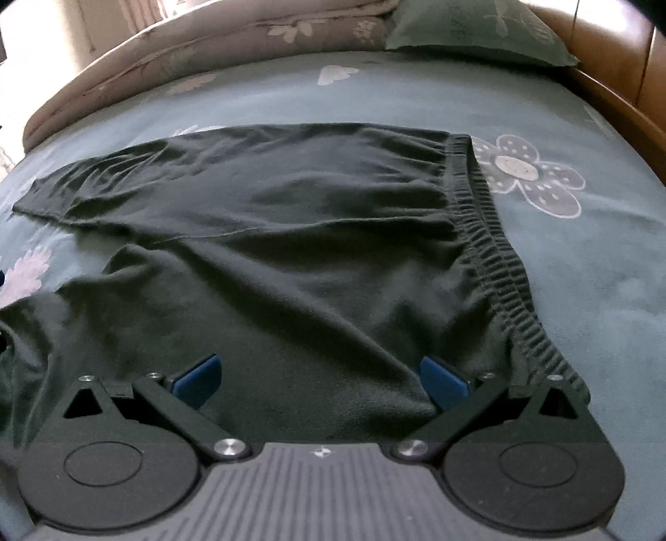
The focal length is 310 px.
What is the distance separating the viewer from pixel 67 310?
19.6 cm

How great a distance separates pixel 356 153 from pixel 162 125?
0.372 metres

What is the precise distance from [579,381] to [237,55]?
0.903m

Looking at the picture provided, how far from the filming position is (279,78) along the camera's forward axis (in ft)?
1.556

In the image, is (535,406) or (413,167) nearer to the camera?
(535,406)

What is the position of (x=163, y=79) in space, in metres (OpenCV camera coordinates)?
(-0.478, -0.610, 0.671)

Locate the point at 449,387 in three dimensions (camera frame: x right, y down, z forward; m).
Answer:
(0.046, 0.037, 0.104)

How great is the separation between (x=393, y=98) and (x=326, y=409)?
39.0cm

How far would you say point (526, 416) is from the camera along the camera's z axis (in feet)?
0.197

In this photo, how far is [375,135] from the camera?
281 millimetres

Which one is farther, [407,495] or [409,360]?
[409,360]

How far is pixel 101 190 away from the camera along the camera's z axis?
1.053 ft

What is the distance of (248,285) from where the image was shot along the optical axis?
182 millimetres

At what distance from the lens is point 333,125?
30.5 cm

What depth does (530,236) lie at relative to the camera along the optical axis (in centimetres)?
19.0

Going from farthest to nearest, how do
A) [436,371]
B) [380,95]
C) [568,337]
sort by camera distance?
[380,95] > [568,337] > [436,371]

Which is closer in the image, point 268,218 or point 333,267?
point 333,267

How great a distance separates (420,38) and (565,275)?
0.573m

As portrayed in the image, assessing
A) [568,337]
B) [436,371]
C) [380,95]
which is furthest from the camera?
[380,95]

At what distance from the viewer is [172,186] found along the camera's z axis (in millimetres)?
279

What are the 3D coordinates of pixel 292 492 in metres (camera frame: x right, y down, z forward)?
(-0.006, 0.035, 0.045)

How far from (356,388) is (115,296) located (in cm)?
17.8

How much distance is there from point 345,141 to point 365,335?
212 millimetres
